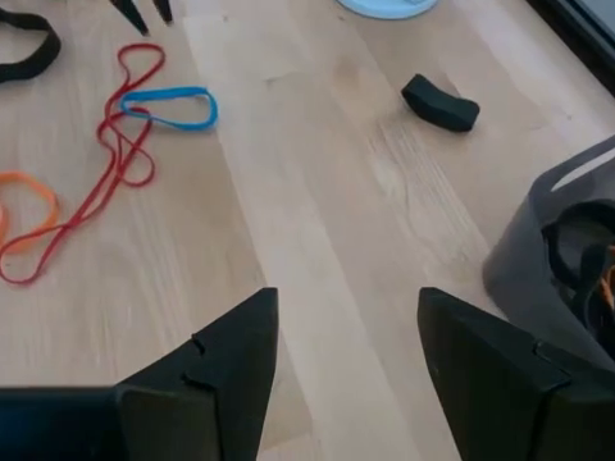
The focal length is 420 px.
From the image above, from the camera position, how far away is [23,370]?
0.742 ft

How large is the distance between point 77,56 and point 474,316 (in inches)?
14.71

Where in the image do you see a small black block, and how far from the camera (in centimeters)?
(440, 103), 29.5 centimeters

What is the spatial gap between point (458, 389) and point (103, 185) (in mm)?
268

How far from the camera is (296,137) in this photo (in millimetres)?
300

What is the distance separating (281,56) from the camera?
0.338 meters

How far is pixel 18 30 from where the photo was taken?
352 mm

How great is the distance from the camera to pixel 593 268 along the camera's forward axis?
213 mm

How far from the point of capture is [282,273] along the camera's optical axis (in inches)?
9.94

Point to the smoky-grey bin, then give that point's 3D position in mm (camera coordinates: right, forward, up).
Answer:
(613, 282), at (170, 228, -29)

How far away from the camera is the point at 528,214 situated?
185mm

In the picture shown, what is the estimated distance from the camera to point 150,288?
0.248m

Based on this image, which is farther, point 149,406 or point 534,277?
point 534,277

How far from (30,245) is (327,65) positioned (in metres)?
0.250

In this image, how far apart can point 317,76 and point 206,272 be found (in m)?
0.180

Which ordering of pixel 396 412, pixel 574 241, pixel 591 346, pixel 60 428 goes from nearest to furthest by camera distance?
pixel 60 428, pixel 591 346, pixel 396 412, pixel 574 241

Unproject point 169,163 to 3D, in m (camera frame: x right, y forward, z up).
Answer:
(-0.097, 0.290, 0.047)

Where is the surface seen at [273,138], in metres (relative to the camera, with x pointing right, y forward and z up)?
(-0.025, 0.299, 0.066)
